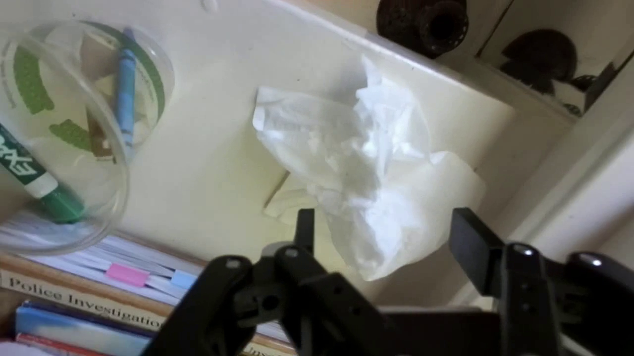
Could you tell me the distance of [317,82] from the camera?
0.214 metres

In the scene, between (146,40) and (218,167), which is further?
(218,167)

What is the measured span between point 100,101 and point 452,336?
0.411ft

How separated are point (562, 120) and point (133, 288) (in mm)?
303

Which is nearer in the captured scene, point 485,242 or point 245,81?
point 485,242

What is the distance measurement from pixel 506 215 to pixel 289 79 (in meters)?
0.168

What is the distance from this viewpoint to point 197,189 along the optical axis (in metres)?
0.253

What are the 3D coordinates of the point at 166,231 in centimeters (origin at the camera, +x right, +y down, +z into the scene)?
(-11.5, 3.9, 27.4)

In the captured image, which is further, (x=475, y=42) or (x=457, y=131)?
(x=475, y=42)

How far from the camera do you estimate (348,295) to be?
93 millimetres

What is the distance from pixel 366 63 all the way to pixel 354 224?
0.093m

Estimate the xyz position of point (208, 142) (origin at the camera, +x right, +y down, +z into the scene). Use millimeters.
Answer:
(-71, -25, 234)

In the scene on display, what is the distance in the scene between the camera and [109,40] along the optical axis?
18.9cm

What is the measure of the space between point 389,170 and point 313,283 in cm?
12.2

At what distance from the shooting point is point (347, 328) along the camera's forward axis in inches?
3.17

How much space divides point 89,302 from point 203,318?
20.3 centimetres

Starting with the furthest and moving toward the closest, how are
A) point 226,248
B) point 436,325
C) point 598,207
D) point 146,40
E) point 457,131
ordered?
1. point 226,248
2. point 457,131
3. point 146,40
4. point 598,207
5. point 436,325

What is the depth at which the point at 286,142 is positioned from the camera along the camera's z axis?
8.75 inches

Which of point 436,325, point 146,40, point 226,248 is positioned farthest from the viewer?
point 226,248

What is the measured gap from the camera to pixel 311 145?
214 millimetres

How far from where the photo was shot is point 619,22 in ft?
1.257

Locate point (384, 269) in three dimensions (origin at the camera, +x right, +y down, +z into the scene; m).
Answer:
(0.038, 0.052, 0.213)

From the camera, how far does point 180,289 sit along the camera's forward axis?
10.08 inches
